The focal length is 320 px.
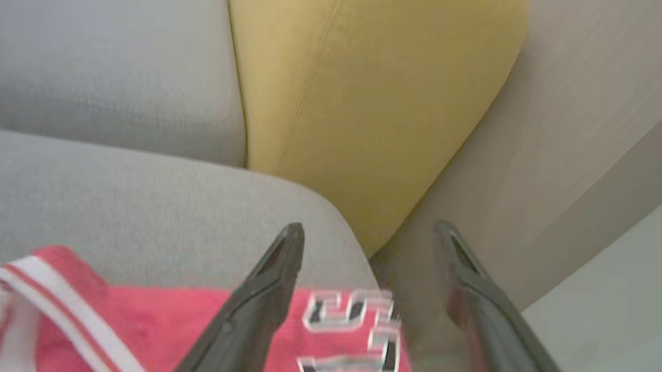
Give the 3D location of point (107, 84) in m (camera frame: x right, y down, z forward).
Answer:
(-0.282, -0.128, 0.435)

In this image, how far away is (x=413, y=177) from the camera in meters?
0.508

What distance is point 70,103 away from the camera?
0.397 meters

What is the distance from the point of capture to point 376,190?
500 millimetres

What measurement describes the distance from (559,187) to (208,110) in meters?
0.508

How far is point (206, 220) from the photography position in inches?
11.68

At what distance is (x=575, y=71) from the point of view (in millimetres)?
397

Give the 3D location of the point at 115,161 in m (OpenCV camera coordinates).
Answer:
(-0.201, -0.022, 0.318)

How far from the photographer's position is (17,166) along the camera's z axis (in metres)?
0.268

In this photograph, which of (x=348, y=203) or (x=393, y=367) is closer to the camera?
(x=393, y=367)

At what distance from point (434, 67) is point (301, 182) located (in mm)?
236

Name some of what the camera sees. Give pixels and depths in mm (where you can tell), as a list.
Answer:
- garment (141,350)
- yellow back cushion (363,75): 385 mm

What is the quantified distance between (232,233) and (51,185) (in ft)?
0.459

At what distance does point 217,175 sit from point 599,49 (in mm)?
484

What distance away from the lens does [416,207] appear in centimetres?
61.0

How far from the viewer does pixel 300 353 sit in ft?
0.759

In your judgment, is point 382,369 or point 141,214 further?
point 141,214

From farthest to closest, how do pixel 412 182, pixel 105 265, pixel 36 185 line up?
pixel 412 182, pixel 36 185, pixel 105 265
